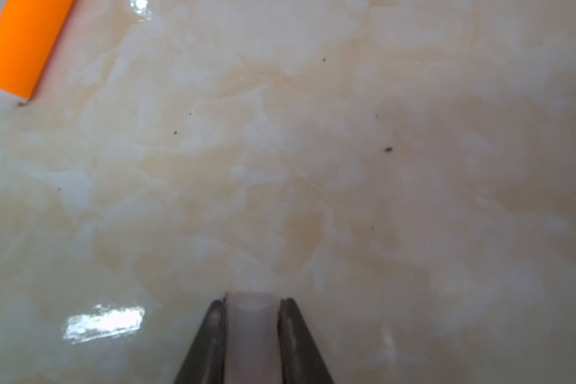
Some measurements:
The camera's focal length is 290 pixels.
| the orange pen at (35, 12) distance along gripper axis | 0.04 m |
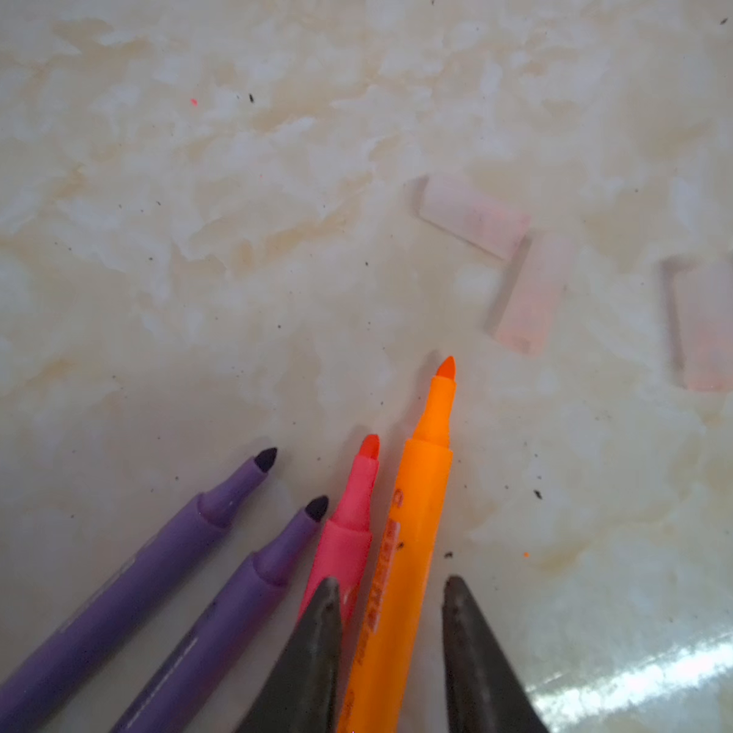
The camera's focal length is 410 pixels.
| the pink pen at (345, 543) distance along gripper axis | 0.02 m |
